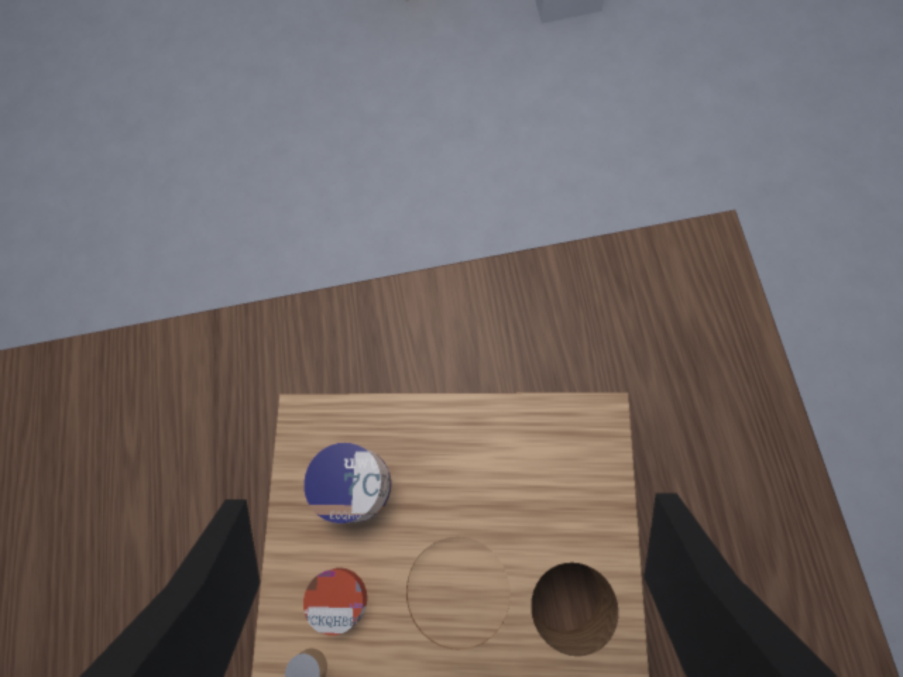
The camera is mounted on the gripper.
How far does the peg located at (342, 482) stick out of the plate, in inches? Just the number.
1
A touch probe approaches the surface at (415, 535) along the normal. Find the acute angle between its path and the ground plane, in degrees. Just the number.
90
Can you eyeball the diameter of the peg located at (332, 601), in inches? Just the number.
1
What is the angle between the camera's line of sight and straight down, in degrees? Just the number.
18
